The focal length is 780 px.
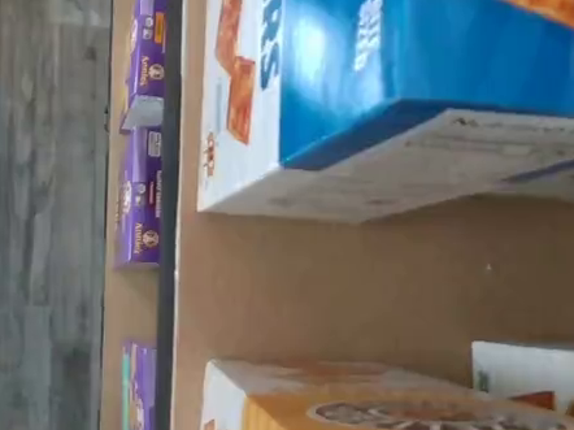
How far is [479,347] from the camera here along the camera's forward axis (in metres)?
0.357

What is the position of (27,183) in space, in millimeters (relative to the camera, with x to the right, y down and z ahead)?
(-336, -40, 1006)

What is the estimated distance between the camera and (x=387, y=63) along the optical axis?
0.140m

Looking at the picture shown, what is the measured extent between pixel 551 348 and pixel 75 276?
0.803 m

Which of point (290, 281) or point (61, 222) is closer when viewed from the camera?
point (290, 281)

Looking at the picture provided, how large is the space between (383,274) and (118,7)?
751 mm

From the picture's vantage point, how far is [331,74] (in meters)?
0.170

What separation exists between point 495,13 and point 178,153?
0.241 m

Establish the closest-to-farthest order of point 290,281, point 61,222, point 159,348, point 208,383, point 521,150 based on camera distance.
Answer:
point 521,150, point 208,383, point 290,281, point 159,348, point 61,222

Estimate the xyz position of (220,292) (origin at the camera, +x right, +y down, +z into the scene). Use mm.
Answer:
(-29, 33, 334)

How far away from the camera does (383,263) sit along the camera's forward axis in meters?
0.355

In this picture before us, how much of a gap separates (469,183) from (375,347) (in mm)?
143

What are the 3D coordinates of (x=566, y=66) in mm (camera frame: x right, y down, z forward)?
(47, -25, 136)

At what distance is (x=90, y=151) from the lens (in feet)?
3.388

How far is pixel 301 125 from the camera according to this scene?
0.621 ft

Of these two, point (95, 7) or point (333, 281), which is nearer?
point (333, 281)

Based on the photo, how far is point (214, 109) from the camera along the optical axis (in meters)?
0.303

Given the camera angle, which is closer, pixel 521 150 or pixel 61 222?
pixel 521 150

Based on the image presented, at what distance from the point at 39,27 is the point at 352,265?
0.811 m

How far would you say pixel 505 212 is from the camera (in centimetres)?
37.6

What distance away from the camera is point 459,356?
0.361m

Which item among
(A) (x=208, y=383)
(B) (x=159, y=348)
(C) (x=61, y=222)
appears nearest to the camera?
(A) (x=208, y=383)

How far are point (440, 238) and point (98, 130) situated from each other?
2.483ft
